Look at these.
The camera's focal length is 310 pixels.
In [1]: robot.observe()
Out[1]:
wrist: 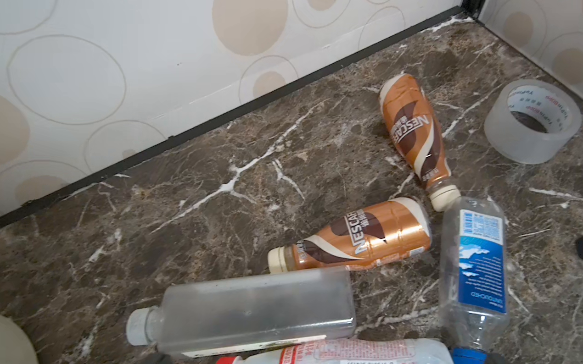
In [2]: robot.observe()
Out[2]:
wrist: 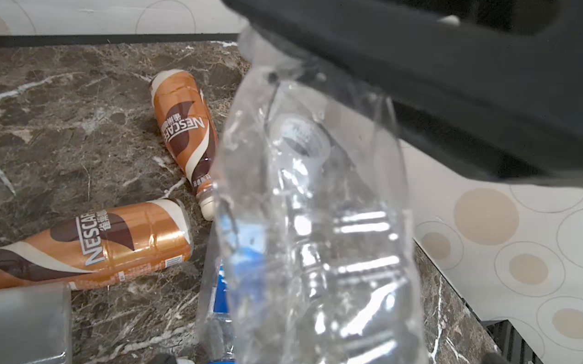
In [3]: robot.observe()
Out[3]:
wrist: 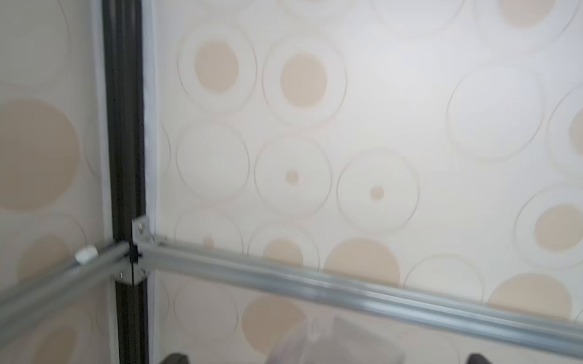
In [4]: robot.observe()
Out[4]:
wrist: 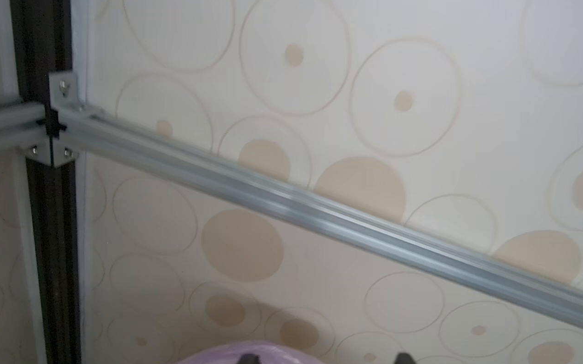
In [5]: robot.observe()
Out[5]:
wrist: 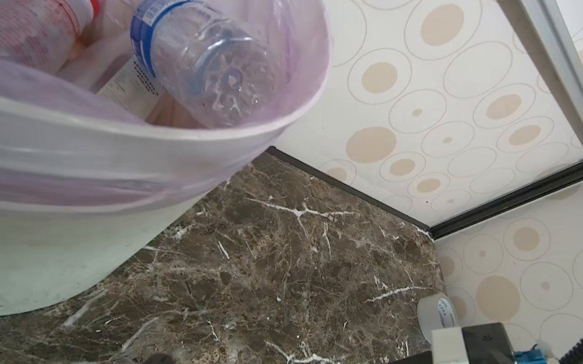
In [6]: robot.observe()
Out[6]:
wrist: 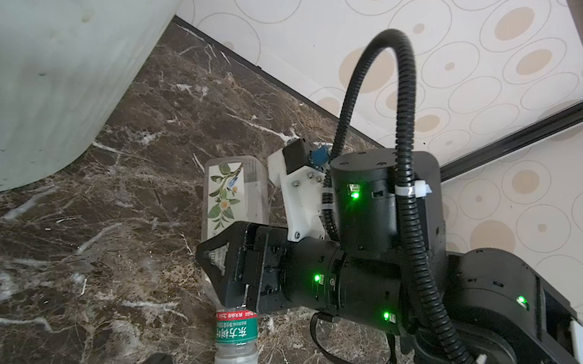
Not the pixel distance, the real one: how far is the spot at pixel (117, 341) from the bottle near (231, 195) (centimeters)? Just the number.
16.0
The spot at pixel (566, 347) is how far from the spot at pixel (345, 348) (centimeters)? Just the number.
31.0
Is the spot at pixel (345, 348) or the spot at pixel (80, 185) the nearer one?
spot at pixel (80, 185)
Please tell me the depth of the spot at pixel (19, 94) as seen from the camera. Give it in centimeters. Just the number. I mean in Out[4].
32.4
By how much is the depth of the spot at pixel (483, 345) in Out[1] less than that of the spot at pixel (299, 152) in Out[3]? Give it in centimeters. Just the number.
15.0
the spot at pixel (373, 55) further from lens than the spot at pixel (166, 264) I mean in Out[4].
No
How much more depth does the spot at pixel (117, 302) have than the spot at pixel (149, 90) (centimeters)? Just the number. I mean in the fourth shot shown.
13.9
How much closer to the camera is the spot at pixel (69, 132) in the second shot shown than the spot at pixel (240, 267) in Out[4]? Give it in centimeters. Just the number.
6.4
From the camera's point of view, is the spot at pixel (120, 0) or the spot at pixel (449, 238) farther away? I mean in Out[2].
spot at pixel (449, 238)
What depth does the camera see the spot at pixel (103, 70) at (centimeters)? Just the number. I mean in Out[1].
38.8
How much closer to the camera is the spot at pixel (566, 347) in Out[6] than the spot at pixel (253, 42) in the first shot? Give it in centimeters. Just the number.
29.1
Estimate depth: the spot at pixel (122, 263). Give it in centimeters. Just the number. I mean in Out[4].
44.5
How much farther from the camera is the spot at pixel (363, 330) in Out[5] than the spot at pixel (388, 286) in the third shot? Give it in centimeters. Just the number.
11.8
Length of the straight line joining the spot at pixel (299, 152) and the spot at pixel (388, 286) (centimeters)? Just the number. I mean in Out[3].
20.8
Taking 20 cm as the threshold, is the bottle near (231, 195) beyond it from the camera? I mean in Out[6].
Yes
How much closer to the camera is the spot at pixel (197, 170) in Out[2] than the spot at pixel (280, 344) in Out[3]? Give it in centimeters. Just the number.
11.9
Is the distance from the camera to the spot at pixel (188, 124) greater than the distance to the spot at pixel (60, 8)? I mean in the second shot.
No
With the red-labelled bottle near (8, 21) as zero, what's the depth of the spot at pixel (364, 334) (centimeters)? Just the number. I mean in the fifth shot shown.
31.8
